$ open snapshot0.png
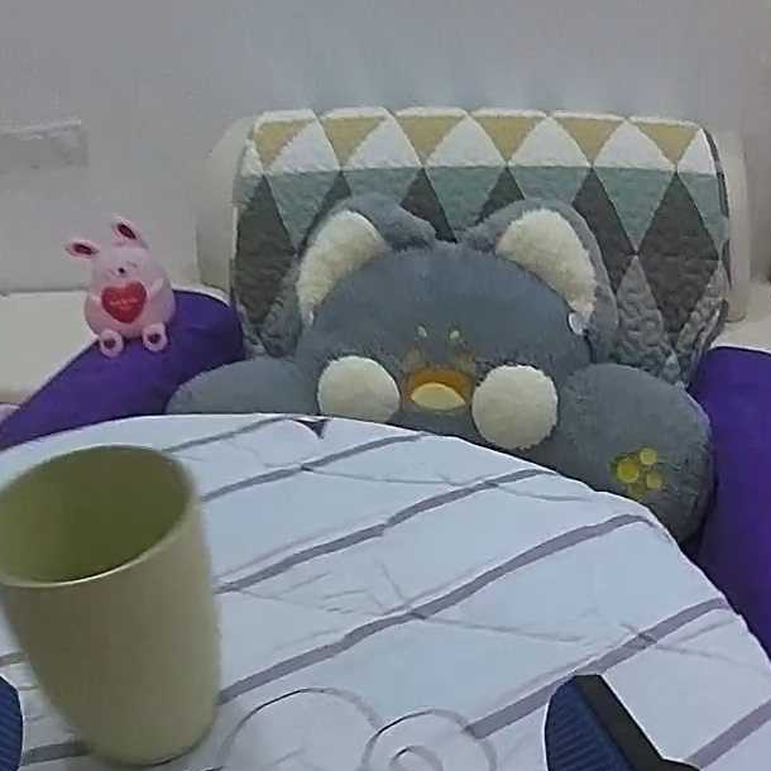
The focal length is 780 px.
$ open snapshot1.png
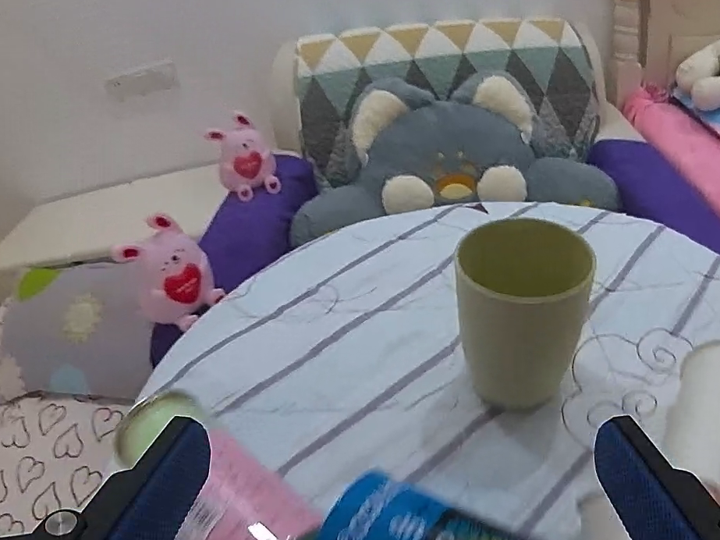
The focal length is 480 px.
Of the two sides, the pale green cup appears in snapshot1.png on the right.
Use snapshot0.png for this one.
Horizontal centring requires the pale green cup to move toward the right.
